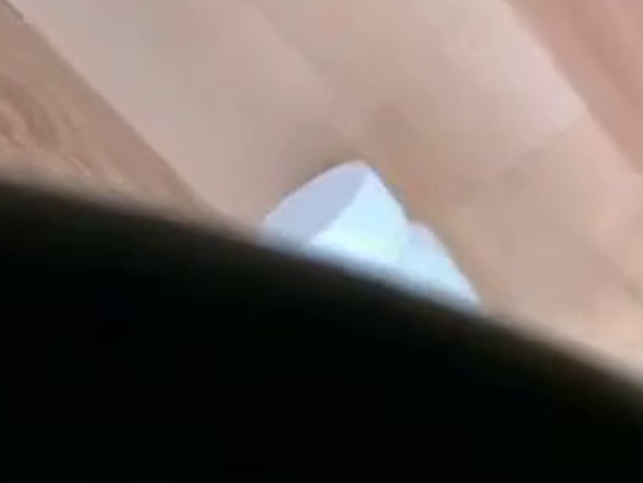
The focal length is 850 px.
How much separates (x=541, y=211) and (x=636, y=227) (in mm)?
25

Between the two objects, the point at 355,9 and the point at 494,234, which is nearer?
the point at 355,9

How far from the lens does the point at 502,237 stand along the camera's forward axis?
229 millimetres

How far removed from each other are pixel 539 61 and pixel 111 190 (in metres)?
0.11

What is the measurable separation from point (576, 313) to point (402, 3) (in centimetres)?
9.8

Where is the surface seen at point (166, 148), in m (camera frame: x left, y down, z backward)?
(0.040, -0.024, -0.219)

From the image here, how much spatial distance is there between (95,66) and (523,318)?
0.436 ft

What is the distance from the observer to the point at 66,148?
0.22 meters

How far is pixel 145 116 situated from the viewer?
0.705 ft

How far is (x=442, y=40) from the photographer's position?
8.08 inches

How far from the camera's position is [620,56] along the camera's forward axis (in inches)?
8.13

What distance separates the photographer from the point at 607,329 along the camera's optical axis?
0.790 feet

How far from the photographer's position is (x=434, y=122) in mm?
215

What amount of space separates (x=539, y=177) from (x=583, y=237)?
0.86 inches

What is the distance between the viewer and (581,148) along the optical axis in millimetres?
217

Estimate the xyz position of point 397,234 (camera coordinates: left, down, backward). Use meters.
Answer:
(-0.017, -0.001, -0.202)

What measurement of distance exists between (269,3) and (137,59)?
35 mm

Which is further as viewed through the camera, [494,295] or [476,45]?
[494,295]

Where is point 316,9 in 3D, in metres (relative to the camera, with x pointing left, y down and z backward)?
(0.002, -0.054, -0.202)

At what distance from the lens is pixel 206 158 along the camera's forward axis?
220mm
